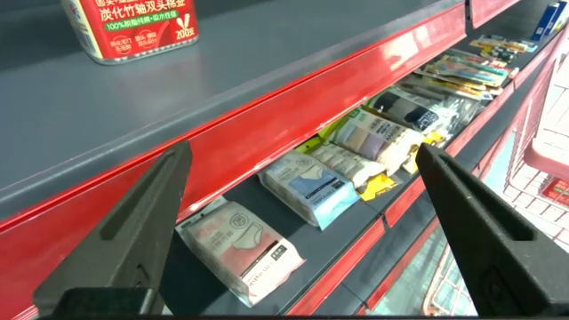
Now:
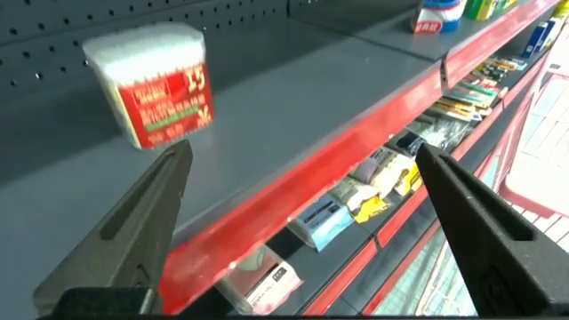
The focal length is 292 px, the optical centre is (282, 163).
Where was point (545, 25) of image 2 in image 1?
[556, 5]
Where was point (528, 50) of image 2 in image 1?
[538, 32]
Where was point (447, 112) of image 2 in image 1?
[456, 91]
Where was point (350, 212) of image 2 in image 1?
[356, 188]
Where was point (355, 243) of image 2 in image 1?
[361, 221]
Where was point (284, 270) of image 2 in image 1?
[283, 248]
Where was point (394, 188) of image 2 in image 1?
[402, 166]
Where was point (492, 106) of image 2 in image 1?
[502, 86]
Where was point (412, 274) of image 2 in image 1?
[419, 263]
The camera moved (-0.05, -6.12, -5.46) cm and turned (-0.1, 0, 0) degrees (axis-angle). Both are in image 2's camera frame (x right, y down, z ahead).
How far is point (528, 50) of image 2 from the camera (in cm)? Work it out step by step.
In image 1: (538, 32)
Lens distortion: small
With the camera's turn undone = (538, 32) rotated by (0.1, 0, 0) degrees = (538, 31)
Shift in y = 31 − 50 = -19 px
Pixels from centre = 31 − 163 = -132 px
Depth = (focal length × move down − pixels from centre × move ahead) / shift = (292 × (-6.12) − (-132) × (-5.46)) / (-19) = (-1787.04 − 720.72) / (-19) = -2507.76 / (-19) = 132.0 cm
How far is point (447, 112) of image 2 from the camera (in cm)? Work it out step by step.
In image 1: (456, 91)
Lens distortion: small
With the camera's turn undone = (456, 91) rotated by (0.1, 0, 0) degrees = (456, 90)
Shift in y = 90 − 112 = -22 px
Pixels from centre = 90 − 163 = -73 px
Depth = (focal length × move down − pixels from centre × move ahead) / shift = (292 × (-6.12) − (-73) × (-5.46)) / (-22) = (-1787.04 − 398.58) / (-22) = -2185.62 / (-22) = 99.3 cm
